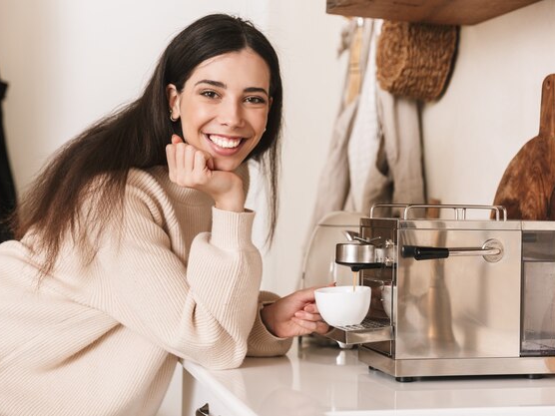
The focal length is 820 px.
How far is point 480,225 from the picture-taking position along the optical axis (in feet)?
3.99

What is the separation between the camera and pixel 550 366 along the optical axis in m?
1.24

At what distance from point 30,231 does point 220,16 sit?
0.51 m

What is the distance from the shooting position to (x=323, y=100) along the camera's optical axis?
2.65 metres

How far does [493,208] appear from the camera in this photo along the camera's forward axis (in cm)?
127

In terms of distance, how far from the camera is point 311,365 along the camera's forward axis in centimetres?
134

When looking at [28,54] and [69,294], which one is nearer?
[69,294]

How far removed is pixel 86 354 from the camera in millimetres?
1376

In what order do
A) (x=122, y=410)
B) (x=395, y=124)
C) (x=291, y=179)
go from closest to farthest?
(x=122, y=410) → (x=395, y=124) → (x=291, y=179)

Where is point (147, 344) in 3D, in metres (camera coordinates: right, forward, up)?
(-0.21, 1.33, -0.22)

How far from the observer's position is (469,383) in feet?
3.94

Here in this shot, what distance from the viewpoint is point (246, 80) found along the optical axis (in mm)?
1364

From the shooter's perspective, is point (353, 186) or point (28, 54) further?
point (28, 54)

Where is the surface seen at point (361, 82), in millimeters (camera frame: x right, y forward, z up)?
(216, 2095, 322)

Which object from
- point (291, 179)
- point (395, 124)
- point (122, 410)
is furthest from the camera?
point (291, 179)

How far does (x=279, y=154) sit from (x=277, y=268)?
4.07ft

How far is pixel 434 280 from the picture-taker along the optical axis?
1.21 metres

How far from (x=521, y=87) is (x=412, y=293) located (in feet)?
1.91

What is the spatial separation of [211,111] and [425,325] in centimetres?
49

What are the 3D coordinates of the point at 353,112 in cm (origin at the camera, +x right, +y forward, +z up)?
(20, 211, 25)

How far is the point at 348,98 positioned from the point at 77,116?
110 centimetres

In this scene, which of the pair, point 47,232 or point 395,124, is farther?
point 395,124

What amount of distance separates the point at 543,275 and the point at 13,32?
2149 mm
